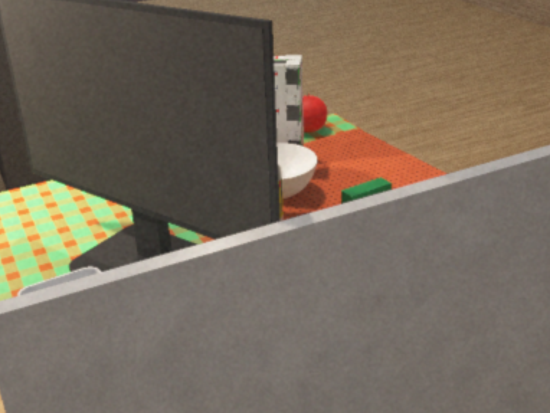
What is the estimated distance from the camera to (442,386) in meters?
0.982

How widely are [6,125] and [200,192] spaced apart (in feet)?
5.974

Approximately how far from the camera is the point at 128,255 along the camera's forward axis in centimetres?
118.6

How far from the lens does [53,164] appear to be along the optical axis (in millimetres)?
1206

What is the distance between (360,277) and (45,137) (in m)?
0.623

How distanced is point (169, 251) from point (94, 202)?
28.1cm

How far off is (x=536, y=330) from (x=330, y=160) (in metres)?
0.584

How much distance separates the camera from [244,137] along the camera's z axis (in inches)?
36.47

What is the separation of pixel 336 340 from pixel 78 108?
537 millimetres

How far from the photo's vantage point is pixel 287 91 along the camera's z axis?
140.0 centimetres

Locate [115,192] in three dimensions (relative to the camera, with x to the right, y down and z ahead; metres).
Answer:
(-0.248, -0.022, 1.135)

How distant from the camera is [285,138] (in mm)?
1448

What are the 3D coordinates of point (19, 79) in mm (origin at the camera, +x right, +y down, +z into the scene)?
(-413, -205, 1164)

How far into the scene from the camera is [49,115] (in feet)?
3.791

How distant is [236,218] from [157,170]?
5.77 inches

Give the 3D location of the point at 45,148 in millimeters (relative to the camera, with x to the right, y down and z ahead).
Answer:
(-381, -96, 1202)

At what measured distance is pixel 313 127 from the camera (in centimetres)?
158.7

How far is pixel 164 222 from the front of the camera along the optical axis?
1.138 metres
